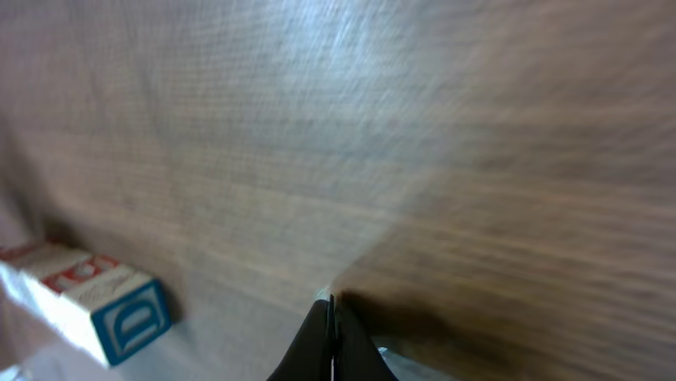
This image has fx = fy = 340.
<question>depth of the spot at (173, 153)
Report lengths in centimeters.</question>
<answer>About 12.0 centimeters.</answer>
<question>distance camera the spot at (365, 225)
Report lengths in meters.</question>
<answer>About 0.084 meters.</answer>
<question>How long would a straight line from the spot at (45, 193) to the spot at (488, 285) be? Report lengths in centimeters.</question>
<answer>About 25.5 centimeters.</answer>
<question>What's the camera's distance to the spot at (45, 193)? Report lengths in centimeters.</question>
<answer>About 21.1 centimeters.</answer>
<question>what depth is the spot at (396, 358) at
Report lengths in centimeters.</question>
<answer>About 9.2 centimeters.</answer>
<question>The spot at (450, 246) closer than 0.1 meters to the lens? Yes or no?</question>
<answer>Yes.</answer>
